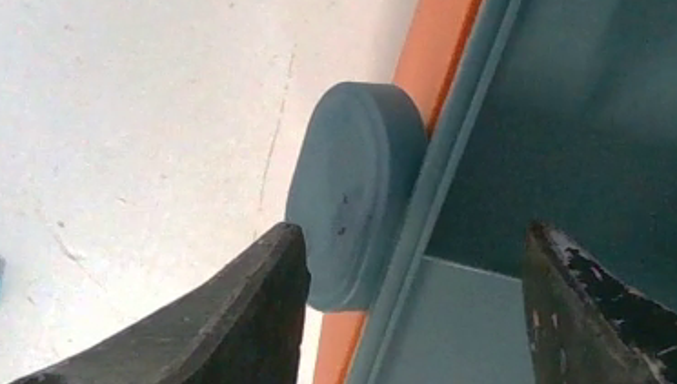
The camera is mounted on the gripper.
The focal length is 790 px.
Which sits further from the lens, the surface at [588, 202] or the surface at [250, 62]?

The surface at [250, 62]

Measured from the camera, is the surface at [86, 381] farther than the surface at [459, 188]? (yes/no)

No

How far off is the surface at [292, 59] from whoever took this picture? Measure in millimetres.

Approx. 275 millimeters

distance from camera to the surface at [361, 59]? Measure in millimetres.

Approx. 274 millimeters

